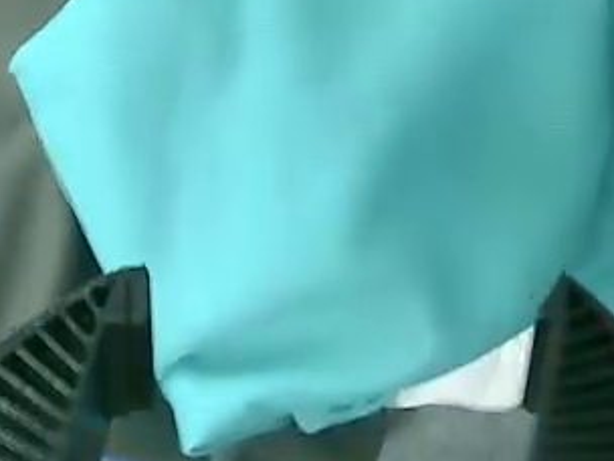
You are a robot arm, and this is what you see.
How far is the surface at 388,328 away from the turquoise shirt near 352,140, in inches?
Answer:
1.8 inches
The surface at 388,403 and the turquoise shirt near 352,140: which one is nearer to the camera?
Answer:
the turquoise shirt near 352,140
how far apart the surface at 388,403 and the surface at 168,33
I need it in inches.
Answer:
5.7 inches
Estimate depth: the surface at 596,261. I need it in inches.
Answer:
10.4 inches
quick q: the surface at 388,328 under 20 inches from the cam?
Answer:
yep
